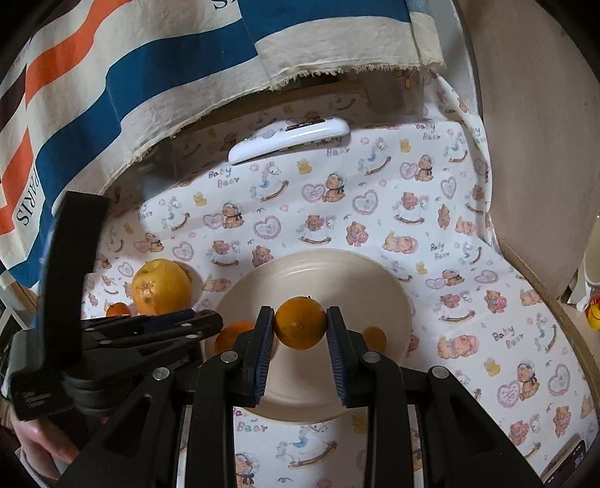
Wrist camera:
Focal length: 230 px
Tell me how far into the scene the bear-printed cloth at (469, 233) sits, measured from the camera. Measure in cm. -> 29.2 cm
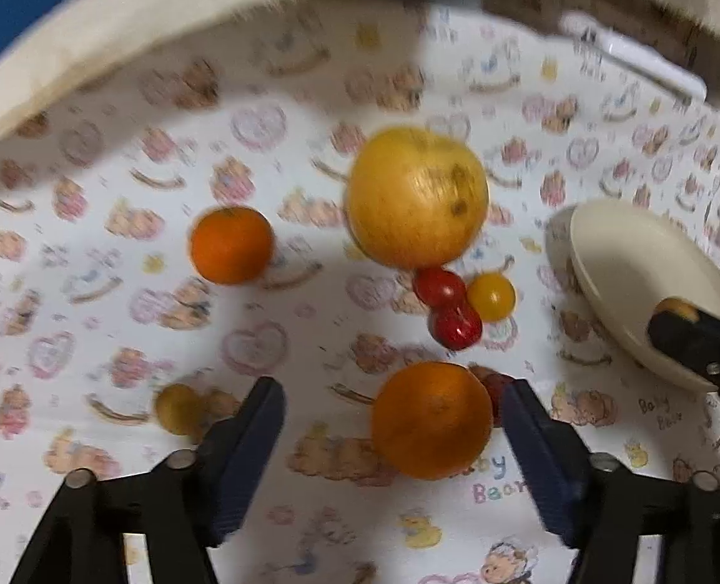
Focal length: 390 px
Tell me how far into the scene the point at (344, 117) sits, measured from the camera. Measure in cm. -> 23.6 cm
